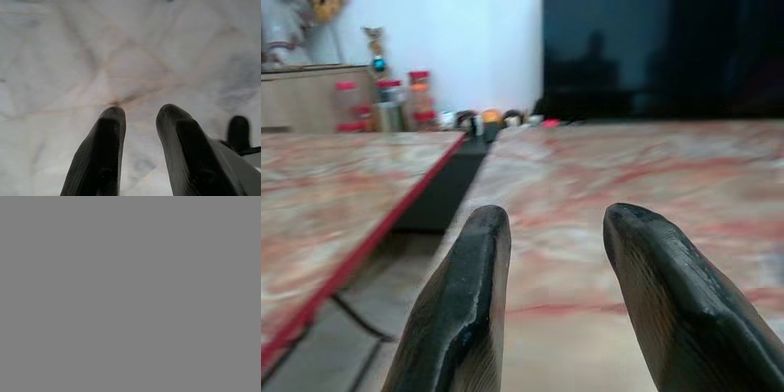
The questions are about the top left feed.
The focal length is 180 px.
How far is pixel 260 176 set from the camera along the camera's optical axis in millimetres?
156

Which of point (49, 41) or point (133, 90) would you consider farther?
point (49, 41)

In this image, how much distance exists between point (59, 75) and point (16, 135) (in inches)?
12.14

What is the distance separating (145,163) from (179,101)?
249mm

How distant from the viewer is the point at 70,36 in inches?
29.76

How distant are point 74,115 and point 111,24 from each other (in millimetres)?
393

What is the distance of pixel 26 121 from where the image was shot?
749mm

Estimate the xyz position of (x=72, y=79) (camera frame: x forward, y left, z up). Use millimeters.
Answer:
(727, 230, 74)

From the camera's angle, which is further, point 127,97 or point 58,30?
point 58,30

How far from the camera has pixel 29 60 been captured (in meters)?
0.77

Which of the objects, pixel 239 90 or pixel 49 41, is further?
pixel 49 41

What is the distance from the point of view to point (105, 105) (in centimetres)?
67.0

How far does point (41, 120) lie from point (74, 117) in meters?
0.15

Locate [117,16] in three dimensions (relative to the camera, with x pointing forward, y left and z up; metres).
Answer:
(0.747, 0.053, 0.332)

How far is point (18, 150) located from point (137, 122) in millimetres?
515

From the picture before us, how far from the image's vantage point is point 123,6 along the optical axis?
2.467 feet

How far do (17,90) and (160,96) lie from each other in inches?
23.34

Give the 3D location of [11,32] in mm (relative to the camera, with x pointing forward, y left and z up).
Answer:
(784, 513, 281)

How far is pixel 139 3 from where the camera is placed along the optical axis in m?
0.75

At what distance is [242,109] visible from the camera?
621 mm

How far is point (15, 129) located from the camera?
756 millimetres
